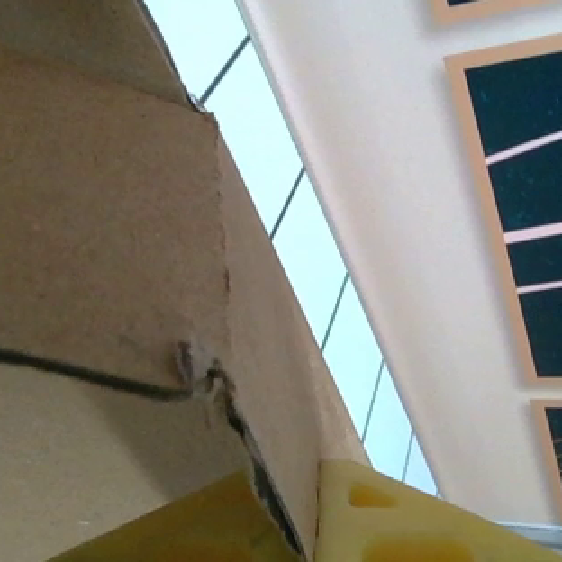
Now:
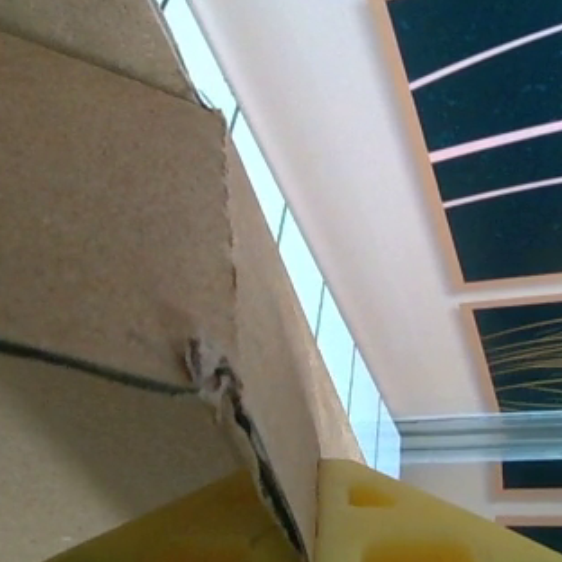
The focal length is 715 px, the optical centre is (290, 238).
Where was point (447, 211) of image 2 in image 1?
[521, 297]
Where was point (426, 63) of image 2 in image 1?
[504, 138]
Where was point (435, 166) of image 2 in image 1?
[509, 247]
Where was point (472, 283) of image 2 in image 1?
[546, 379]
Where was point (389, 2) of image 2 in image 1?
[468, 72]
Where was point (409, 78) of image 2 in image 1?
[486, 152]
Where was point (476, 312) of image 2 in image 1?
[549, 411]
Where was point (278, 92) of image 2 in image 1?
[348, 158]
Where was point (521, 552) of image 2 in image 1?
on the gripper
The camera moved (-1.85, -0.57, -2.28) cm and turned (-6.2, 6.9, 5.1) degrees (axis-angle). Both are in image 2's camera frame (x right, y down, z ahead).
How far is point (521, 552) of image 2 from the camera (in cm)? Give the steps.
Match in image 1: it moves with the camera, so can't triangulate
Depth ≈ 6.8 cm
